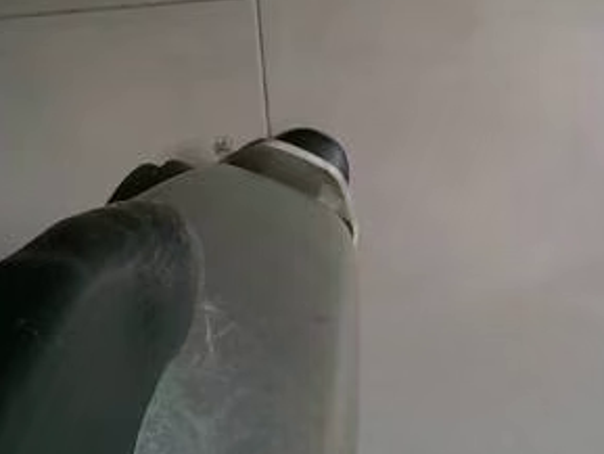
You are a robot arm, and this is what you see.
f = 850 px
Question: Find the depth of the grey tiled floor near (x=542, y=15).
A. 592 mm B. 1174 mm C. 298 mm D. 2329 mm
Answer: A.

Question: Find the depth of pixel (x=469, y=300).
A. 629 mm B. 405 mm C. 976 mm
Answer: A.

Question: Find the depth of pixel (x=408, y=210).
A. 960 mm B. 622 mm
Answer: B.

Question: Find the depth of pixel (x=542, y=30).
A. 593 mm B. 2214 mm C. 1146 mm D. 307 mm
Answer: A.

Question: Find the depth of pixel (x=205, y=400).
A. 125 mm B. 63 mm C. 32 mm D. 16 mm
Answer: A.

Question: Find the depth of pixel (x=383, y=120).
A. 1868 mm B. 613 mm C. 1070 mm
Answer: B.

